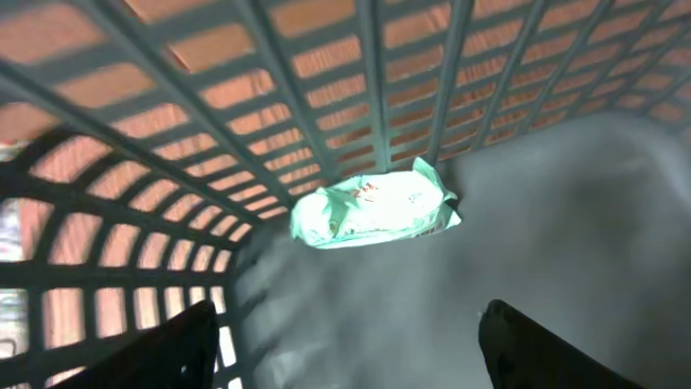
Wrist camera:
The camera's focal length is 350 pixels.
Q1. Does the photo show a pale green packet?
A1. yes

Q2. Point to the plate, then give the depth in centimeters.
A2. plate not visible

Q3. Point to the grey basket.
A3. 561,195

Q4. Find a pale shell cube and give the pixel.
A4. can't see any pale shell cube

